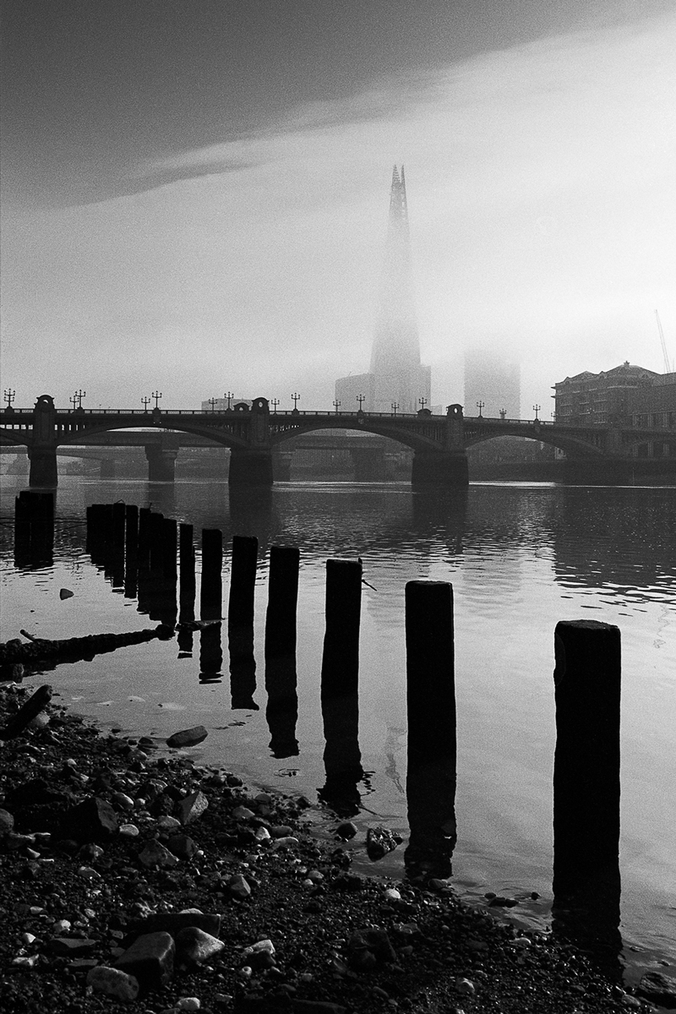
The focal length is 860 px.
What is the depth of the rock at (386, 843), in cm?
661.7
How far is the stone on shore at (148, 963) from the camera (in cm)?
449.6
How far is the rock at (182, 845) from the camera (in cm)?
600.4
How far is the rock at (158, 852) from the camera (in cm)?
582.4
